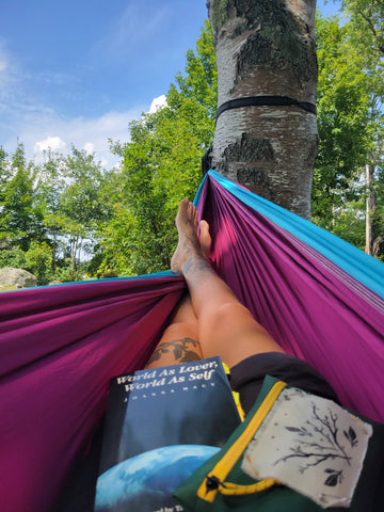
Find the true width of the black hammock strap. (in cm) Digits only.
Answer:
2.7
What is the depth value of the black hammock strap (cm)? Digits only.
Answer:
122.0
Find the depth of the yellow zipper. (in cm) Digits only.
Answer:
54.2
